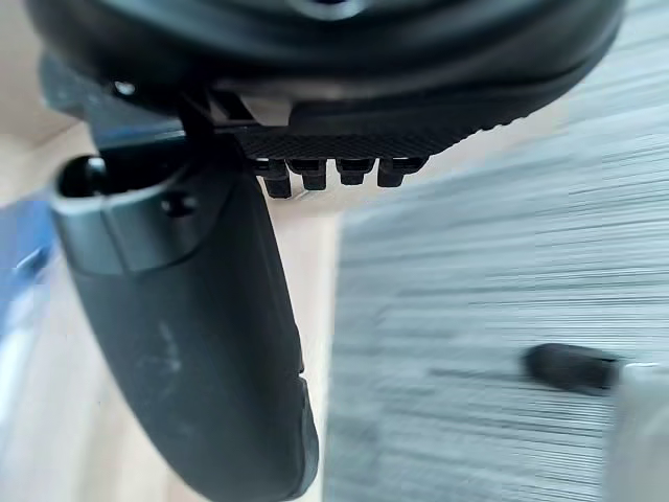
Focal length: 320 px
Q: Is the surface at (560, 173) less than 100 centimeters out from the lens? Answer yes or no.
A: Yes
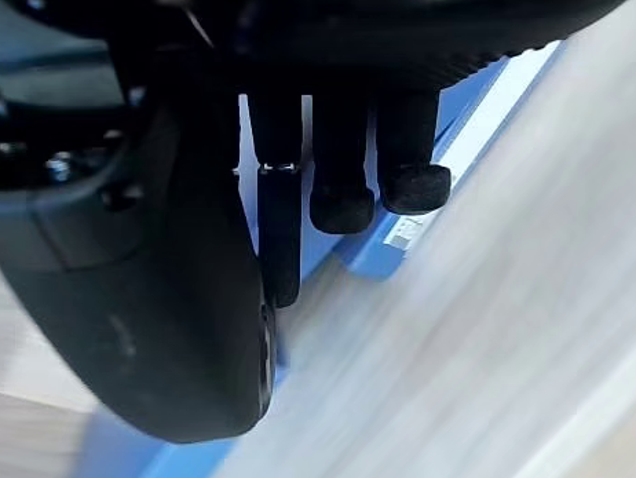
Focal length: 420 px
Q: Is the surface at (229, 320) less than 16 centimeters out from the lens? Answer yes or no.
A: Yes
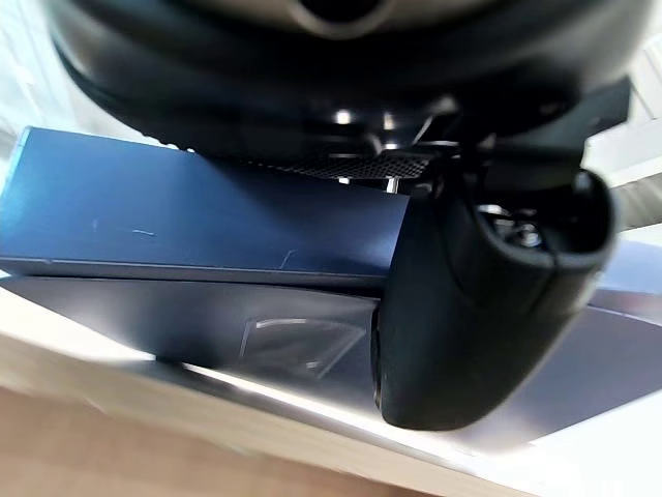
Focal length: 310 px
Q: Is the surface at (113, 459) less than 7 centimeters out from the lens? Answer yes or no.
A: No
